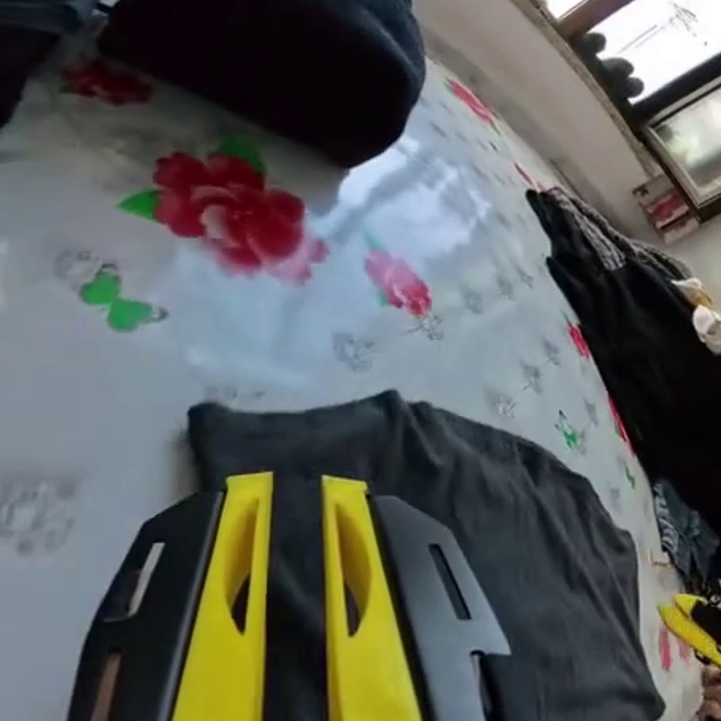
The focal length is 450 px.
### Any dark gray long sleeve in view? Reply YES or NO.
YES

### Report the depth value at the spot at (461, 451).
approximately 34.1 centimeters

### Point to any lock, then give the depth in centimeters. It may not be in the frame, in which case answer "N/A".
N/A

